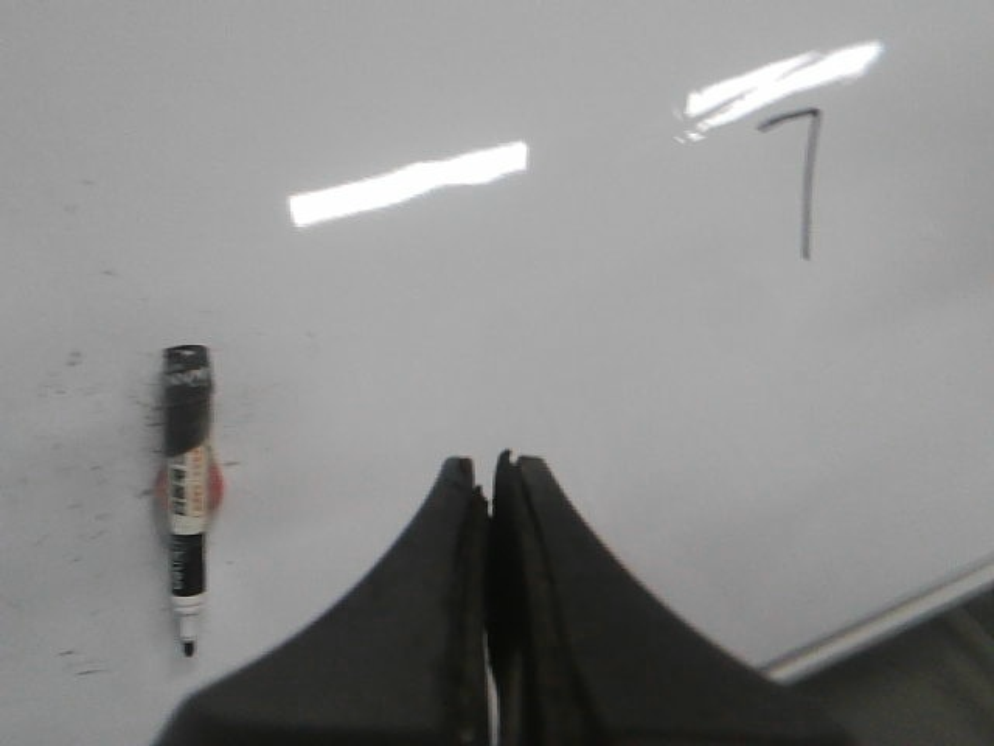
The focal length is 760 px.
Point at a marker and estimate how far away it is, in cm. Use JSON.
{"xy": [188, 379], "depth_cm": 33.0}
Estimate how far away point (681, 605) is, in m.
0.442
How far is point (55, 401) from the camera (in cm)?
34.0
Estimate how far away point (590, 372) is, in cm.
41.5
